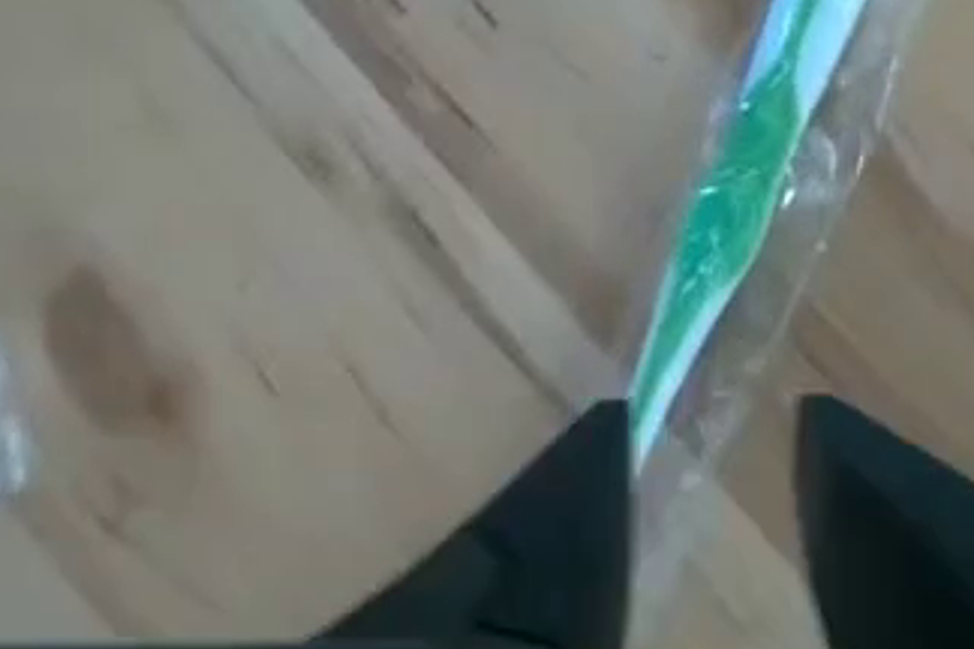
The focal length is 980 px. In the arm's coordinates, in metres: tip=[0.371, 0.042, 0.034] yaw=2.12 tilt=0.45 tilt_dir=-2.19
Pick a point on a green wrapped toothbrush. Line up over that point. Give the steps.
Green wrapped toothbrush: pixel (783, 115)
Going straight down, the gripper lands at: (753, 397)
Offset right in the picture: about 0.004 m
Offset up in the picture: about 0.043 m
Picture right, in the arm's axes = (cos(yaw), sin(yaw)) = (cos(2.12), sin(2.12)) = (-0.522, 0.853)
Picture up, in the arm's axes = (-sin(yaw), cos(yaw)) = (-0.853, -0.522)
Move = offset right * picture right + offset up * picture up = 0.004 * (-0.522, 0.853) + 0.043 * (-0.853, -0.522) = (-0.039, -0.019) m
New position = tip + move = (0.371, 0.042) + (-0.039, -0.019) = (0.332, 0.023) m
Length of the move = sqrt((-0.039)^2 + (-0.019)^2) = 0.043 m
Lined up already (within 0.02 m)? 0.043 >= 0.02, so no
